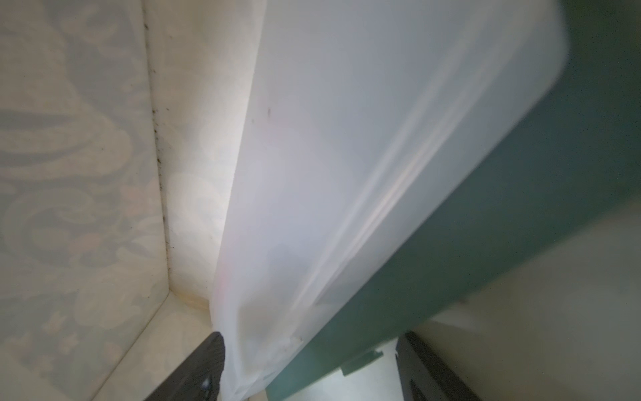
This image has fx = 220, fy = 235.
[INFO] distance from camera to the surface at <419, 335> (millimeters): 88
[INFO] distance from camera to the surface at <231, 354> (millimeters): 123
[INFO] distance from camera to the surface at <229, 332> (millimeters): 123
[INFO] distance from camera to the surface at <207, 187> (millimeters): 117
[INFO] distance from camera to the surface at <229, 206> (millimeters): 113
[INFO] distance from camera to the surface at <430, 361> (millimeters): 73
